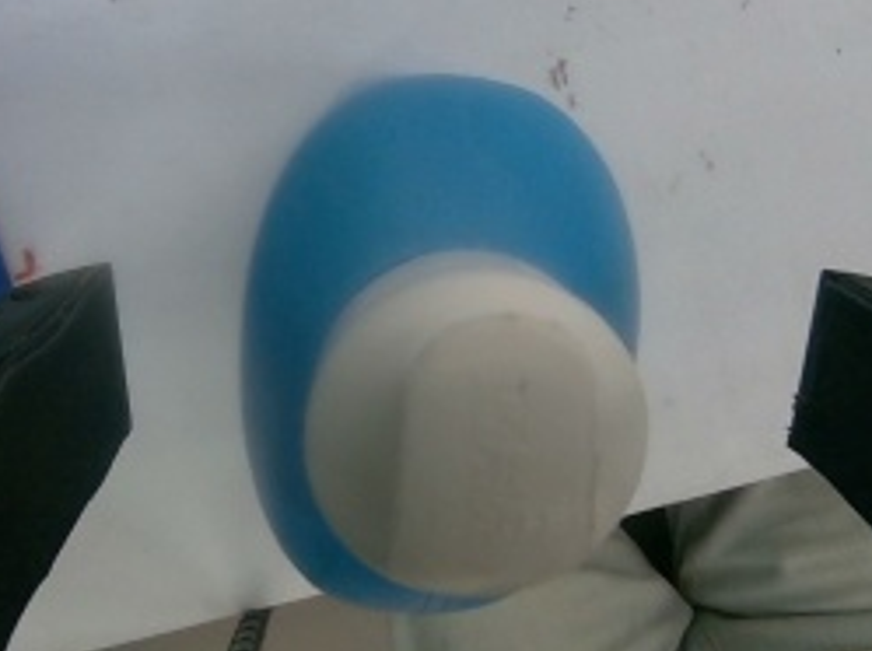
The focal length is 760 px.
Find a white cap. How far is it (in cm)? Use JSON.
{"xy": [478, 428], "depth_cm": 6.3}
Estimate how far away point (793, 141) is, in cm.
25.8
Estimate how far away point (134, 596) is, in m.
0.28
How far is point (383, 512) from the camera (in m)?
0.07
